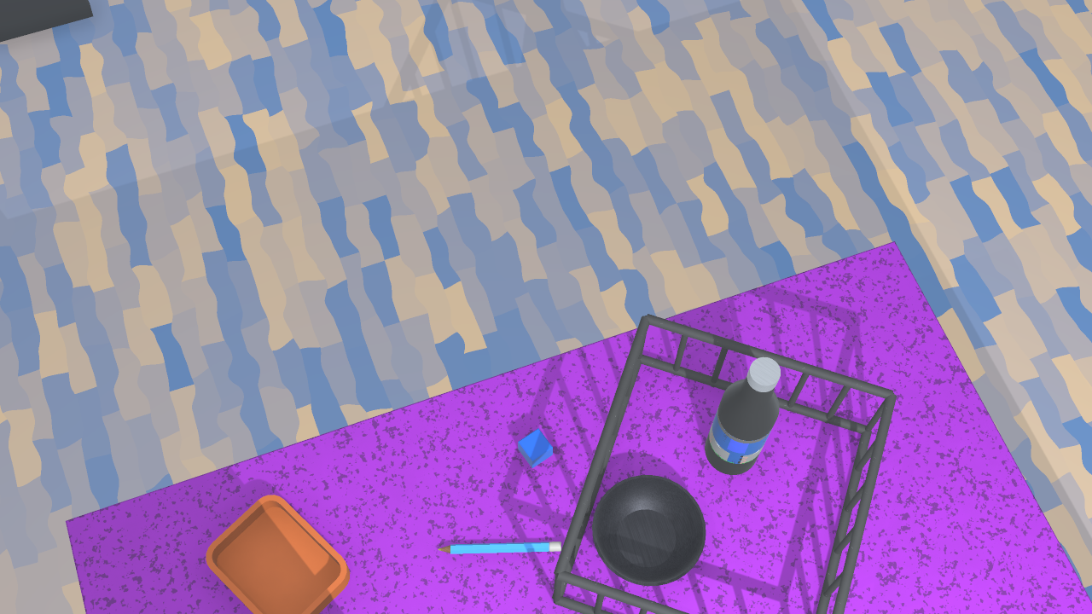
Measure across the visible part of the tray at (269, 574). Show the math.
True size ≈ 10.6 cm
Opposite edges: (242, 602), (314, 529)
Apparent size = √((314 - 242)² + (602 - 529)²) = 103 px
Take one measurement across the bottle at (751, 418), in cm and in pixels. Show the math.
True size ≈ 5.7 cm
Opposite edges: (720, 402), (771, 428)
Apparent size = √((771 - 720)² + (428 - 402)²) = 57 px
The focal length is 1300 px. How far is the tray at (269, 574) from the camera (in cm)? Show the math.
Depth = focal length × true size / apparent size = 1300 × 10.6 / 103 = 133.8 cm
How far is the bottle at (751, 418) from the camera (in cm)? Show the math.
Depth = focal length × true size / apparent size = 1300 × 5.7 / 57 = 130.0 cm
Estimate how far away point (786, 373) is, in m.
1.507
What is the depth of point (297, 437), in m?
2.223
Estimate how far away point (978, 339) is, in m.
2.317
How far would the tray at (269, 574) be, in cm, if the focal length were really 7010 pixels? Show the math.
Depth = focal length × true size / apparent size = 7010 × 10.6 / 103 = 721.4 cm
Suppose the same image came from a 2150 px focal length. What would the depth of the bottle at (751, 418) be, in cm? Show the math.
Depth = focal length × true size / apparent size = 2150 × 5.7 / 57 = 215.0 cm
